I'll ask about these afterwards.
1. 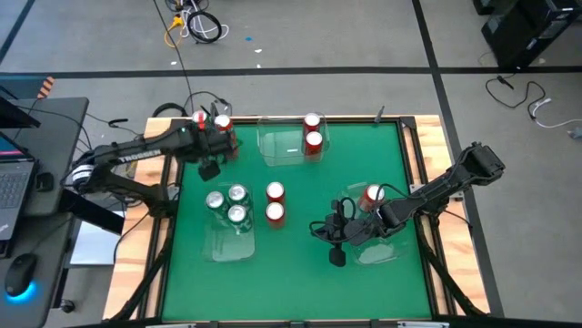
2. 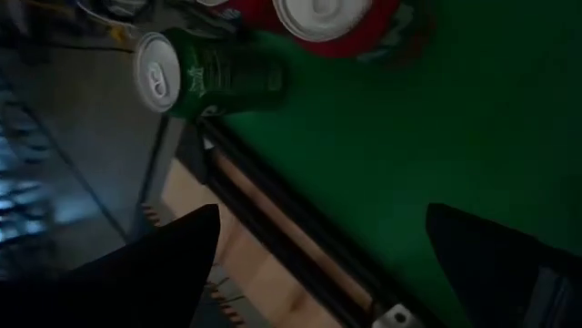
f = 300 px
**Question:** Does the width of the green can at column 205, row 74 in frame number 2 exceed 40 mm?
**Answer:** Yes

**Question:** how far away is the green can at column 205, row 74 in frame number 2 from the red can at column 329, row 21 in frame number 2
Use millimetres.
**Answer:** Roughly 107 mm

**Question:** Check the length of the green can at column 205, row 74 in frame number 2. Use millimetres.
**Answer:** Roughly 134 mm

